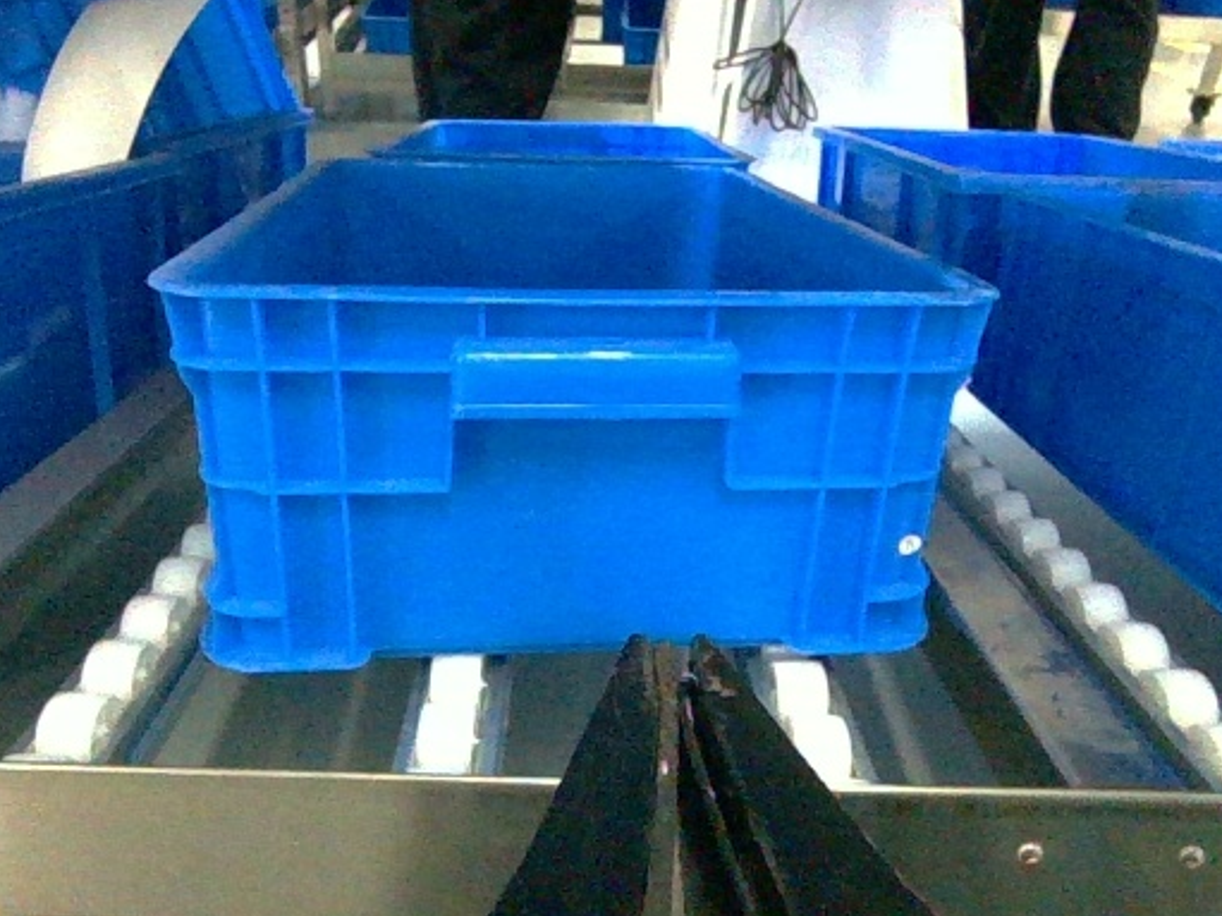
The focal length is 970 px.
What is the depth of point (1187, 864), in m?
0.336
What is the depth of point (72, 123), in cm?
68.1
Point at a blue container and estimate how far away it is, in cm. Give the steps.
Pixel: (522, 405)
Edge pixels: (196, 419), (952, 395)
Size in pixels = sqrt((952 - 196)**2 + (419 - 395)**2) = 756 px
Actual size ~ 29.3 cm
Depth = focal length * actual size / size in pixels = 970 * 29.3 / 756 = 37.6 cm
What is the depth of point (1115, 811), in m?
0.327
